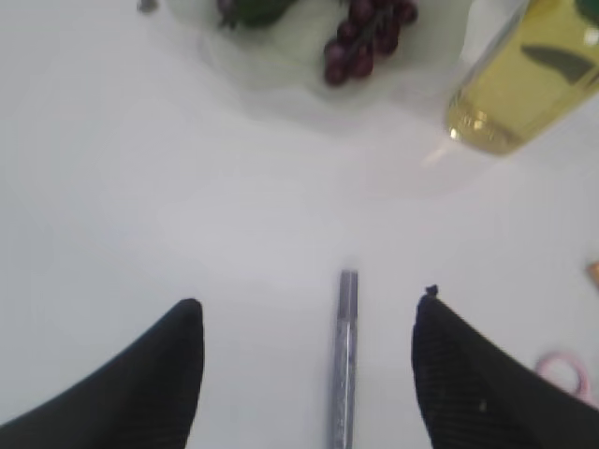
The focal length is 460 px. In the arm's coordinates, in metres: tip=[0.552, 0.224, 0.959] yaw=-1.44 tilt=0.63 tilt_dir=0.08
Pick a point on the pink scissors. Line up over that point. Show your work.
Pink scissors: pixel (581, 369)
Where the gripper would land: (293, 339)
Gap right in the picture ~ 0.186 m
Gap up in the picture ~ -0.016 m
Picture right, in the arm's axes = (cos(yaw), sin(yaw)) = (cos(-1.44), sin(-1.44)) = (0.130, -0.991)
Picture up, in the arm's axes = (-sin(yaw), cos(yaw)) = (0.991, 0.130)
Move = gap right * picture right + gap up * picture up = 0.186 * (0.130, -0.991) + (-0.016) * (0.991, 0.130) = (0.008, -0.186) m
Target = tip + move = (0.552, 0.224) + (0.008, -0.186) = (0.560, 0.038) m
Distance to move = sqrt(0.008**2 + (-0.186)**2) = 0.186 m
Lined up already (within 0.02 m)? 0.186 >= 0.02, so no
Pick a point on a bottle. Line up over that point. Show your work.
Bottle: pixel (539, 70)
Where the gripper would land: (293, 339)
Gap right in the picture ~ 0.125 m
Gap up in the picture ~ 0.139 m
Picture right, in the arm's axes = (cos(yaw), sin(yaw)) = (cos(-1.44), sin(-1.44)) = (0.130, -0.991)
Picture up, in the arm's axes = (-sin(yaw), cos(yaw)) = (0.991, 0.130)
Move = gap right * picture right + gap up * picture up = 0.125 * (0.130, -0.991) + 0.139 * (0.991, 0.130) = (0.154, -0.106) m
Target = tip + move = (0.552, 0.224) + (0.154, -0.106) = (0.706, 0.118) m
Distance to move = sqrt(0.154**2 + (-0.106)**2) = 0.187 m
Lined up already (within 0.02 m)? 0.187 >= 0.02, so no
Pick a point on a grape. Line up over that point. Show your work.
Grape: pixel (348, 32)
Where the gripper would land: (293, 339)
Gap right in the picture ~ 0.036 m
Gap up in the picture ~ 0.213 m
Picture right, in the arm's axes = (cos(yaw), sin(yaw)) = (cos(-1.44), sin(-1.44)) = (0.130, -0.991)
Picture up, in the arm's axes = (-sin(yaw), cos(yaw)) = (0.991, 0.130)
Move = gap right * picture right + gap up * picture up = 0.036 * (0.130, -0.991) + 0.213 * (0.991, 0.130) = (0.216, -0.008) m
Target = tip + move = (0.552, 0.224) + (0.216, -0.008) = (0.768, 0.216) m
Distance to move = sqrt(0.216**2 + (-0.008)**2) = 0.216 m
Lined up already (within 0.02 m)? 0.216 >= 0.02, so no
